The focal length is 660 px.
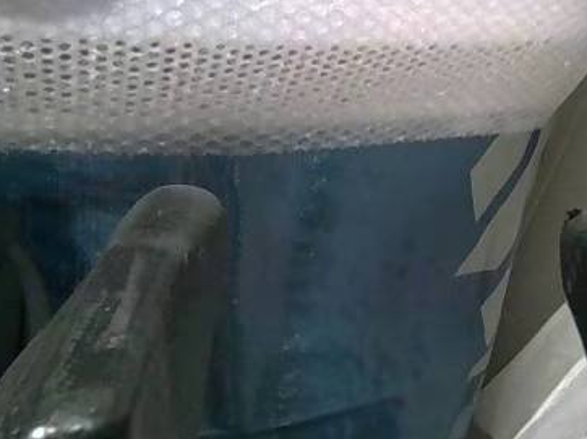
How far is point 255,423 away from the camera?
48.8 centimetres

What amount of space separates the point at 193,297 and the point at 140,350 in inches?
0.62

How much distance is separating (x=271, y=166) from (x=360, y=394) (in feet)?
0.714

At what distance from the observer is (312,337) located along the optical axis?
18.58 inches

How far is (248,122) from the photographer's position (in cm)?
35.7

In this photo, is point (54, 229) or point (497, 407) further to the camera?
point (497, 407)

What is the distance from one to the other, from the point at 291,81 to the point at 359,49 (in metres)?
0.040

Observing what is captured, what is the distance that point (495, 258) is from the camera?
487 mm

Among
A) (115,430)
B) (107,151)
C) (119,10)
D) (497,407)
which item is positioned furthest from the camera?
(497,407)

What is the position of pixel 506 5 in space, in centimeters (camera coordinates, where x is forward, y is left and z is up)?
(35.0, -12.0, 12.1)

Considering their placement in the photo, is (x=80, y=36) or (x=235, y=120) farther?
(x=235, y=120)

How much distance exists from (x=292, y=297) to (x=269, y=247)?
48 mm

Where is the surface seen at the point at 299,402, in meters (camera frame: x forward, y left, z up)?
(0.497, -0.004, -0.134)

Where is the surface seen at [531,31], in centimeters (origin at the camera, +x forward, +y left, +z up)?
(37.1, -14.1, 11.2)

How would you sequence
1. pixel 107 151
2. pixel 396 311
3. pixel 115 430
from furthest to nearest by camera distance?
pixel 396 311
pixel 107 151
pixel 115 430

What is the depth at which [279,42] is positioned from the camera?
0.319m

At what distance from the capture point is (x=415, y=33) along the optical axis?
0.345 m

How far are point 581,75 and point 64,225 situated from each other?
338 mm

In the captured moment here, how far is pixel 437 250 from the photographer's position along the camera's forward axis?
18.63 inches

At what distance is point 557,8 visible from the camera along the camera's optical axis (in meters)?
0.364

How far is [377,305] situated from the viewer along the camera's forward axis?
0.488m

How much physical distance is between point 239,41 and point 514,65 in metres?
0.179

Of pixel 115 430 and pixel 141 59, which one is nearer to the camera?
pixel 115 430
